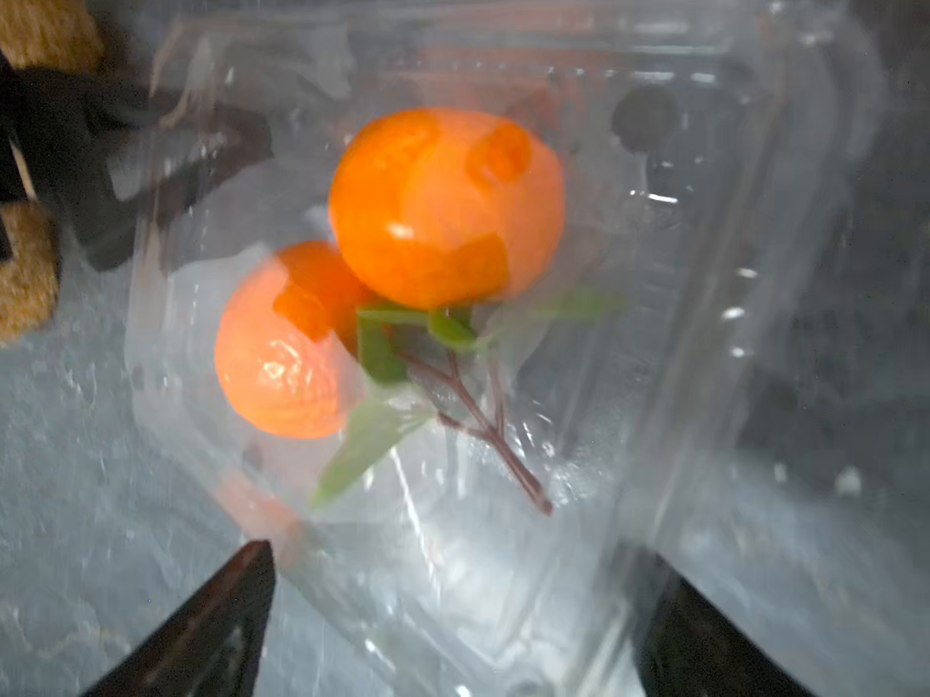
How far do the arm's fingertips sit from the container at x=701, y=102? [millimetres] No need to be exact. Digits only.
149
How far in the gripper's pointing direction does the orange at x=286, y=325 lie beyond the fingertips? [millimetres] No need to be exact. Digits only.
58
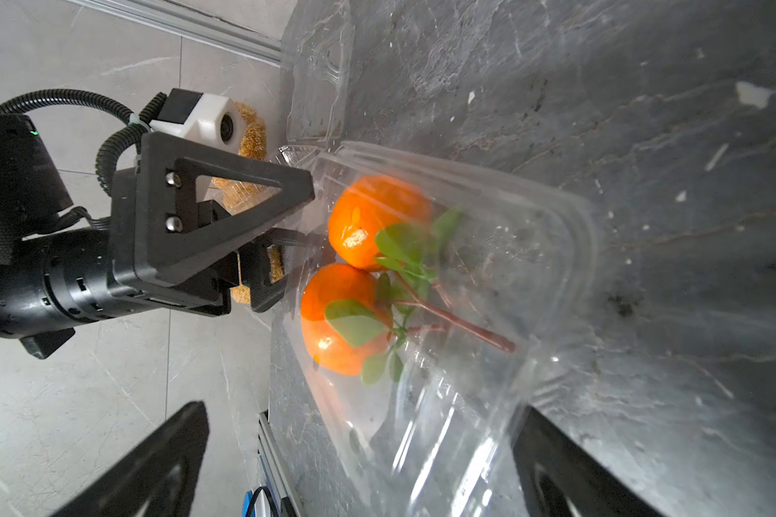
How far do the arm's fingertips sit from the container at x=416, y=429? [millimetres] No need to be exact. Digits only.
139
How far in the gripper's pointing direction does the orange at x=358, y=207 lie beyond the fingertips? [millimetres] No need to be exact. Digits only.
102
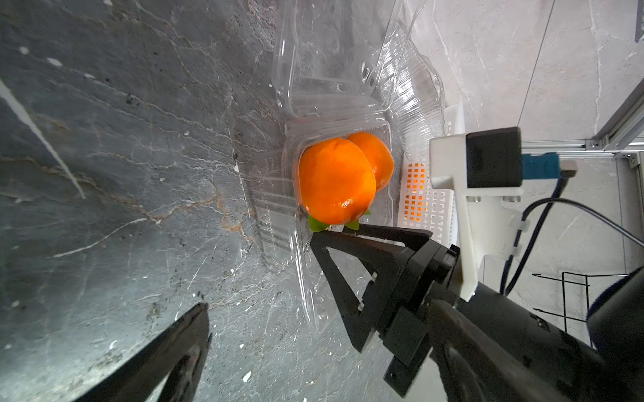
How far do the arm's fingertips sit from the orange at x=336, y=172? [millimetres] No need to be exact. Digits only.
96
How far in the gripper's pointing direction does the container at x=325, y=55 lie beyond the fingertips? [millimetres] No need to be exact. Digits only.
208
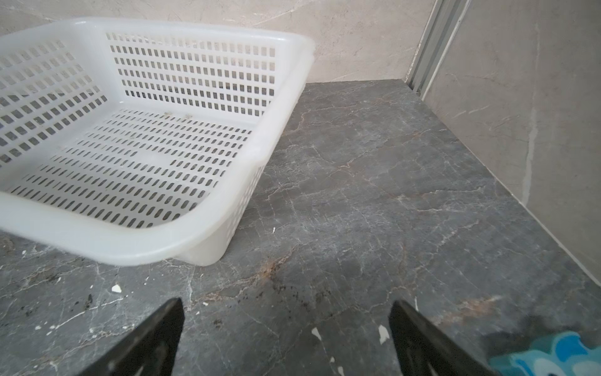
How far do the arm's fingertips sit from the white perforated basket at x=145, y=111? [millimetres] No need to be exact. Digits only.
357
